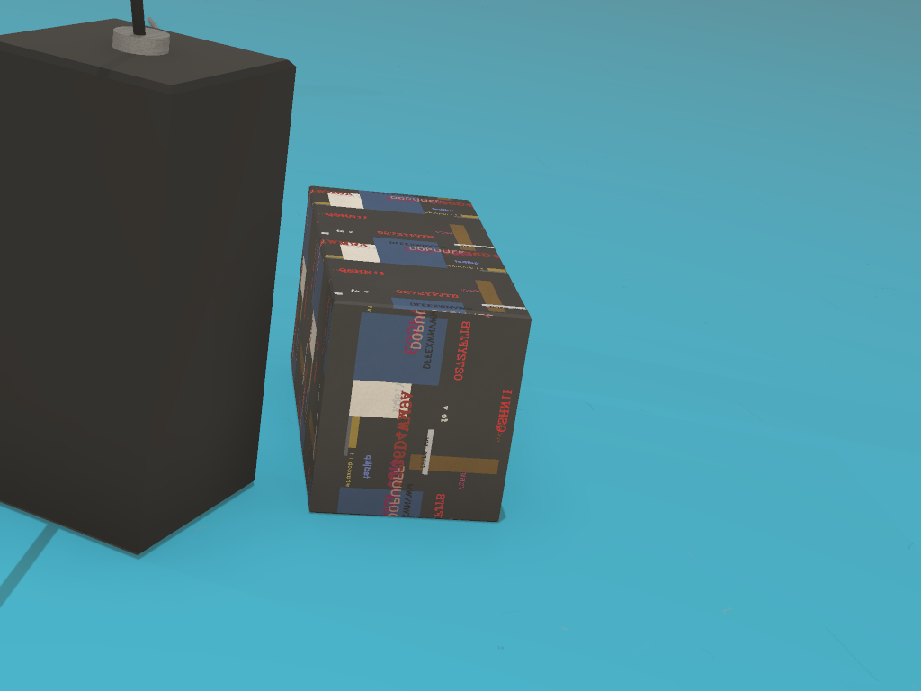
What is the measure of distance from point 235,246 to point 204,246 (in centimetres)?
1.8

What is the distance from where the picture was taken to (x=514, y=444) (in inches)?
23.75

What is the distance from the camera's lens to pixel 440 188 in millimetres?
930

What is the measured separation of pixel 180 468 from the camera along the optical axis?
49.2cm

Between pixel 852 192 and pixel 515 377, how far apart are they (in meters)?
0.609

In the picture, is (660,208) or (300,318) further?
(660,208)

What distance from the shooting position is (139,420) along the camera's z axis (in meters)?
0.469

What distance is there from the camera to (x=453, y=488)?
53.2 cm

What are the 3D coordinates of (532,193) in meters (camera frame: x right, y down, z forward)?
(0.043, -0.092, 0.947)

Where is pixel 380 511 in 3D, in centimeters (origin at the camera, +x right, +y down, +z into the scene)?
(-2.7, 5.6, 53.1)

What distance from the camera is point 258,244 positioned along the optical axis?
0.498m

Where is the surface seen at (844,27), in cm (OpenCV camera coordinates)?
(44.6, -36.9, 181.7)

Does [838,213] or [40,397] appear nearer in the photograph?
[40,397]

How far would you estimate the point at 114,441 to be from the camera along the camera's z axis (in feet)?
1.560

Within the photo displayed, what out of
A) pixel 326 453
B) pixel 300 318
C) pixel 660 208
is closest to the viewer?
pixel 326 453

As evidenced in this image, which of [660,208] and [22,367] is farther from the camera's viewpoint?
[660,208]

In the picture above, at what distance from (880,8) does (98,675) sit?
1.806m

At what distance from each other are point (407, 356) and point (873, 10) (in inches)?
64.72

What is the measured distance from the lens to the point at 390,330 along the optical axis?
1.664ft

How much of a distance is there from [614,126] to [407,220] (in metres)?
0.587

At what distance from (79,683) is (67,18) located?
0.922 meters

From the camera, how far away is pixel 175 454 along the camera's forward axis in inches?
19.18

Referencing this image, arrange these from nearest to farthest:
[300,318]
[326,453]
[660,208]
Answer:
1. [326,453]
2. [300,318]
3. [660,208]
